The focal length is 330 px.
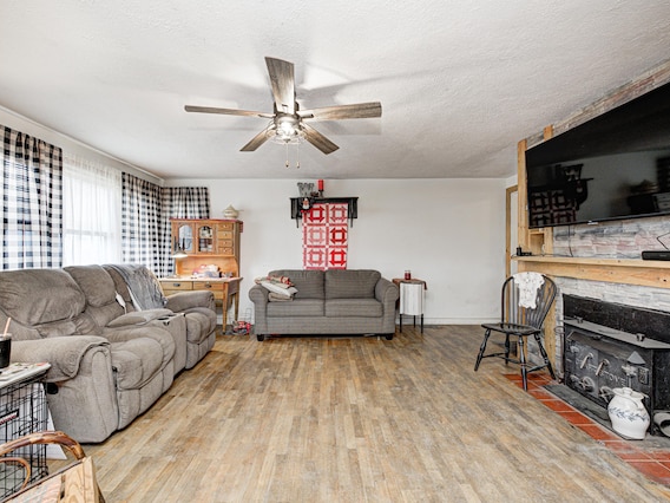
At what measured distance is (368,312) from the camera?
4.41 meters

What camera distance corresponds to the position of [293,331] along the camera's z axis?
4403mm

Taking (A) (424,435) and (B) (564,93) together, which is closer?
(A) (424,435)

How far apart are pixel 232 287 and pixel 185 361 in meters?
1.81

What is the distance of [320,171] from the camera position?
490 centimetres

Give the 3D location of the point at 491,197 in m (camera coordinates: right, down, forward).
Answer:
(2.48, -0.85, 5.45)

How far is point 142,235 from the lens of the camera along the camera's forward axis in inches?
181

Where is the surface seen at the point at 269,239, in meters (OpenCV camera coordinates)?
(-1.08, -0.20, 5.38)

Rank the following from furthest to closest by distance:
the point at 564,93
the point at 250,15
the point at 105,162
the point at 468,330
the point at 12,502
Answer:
the point at 468,330 → the point at 105,162 → the point at 564,93 → the point at 250,15 → the point at 12,502

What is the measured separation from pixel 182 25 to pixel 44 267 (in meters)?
2.73

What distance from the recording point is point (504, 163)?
4540 mm

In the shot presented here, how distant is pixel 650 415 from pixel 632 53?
2251mm

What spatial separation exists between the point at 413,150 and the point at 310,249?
227 centimetres

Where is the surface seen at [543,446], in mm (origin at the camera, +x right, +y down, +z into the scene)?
(1260, 1188, 2090)

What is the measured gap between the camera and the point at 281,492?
1623 mm

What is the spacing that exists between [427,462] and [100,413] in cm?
196

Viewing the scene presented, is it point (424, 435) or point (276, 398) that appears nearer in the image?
point (424, 435)

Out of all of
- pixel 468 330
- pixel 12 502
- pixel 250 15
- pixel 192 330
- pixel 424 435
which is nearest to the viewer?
pixel 12 502

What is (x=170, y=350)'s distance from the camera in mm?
2634

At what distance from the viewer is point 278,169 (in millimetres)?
4732

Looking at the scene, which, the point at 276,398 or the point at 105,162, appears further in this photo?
the point at 105,162

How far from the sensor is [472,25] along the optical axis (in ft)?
5.74

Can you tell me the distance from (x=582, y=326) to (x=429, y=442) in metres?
1.69
